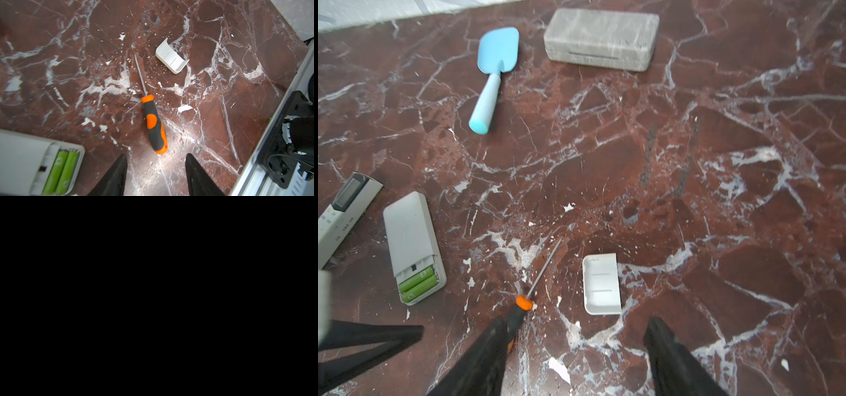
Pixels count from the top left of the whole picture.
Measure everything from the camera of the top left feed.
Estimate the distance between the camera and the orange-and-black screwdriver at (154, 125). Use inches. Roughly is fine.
6

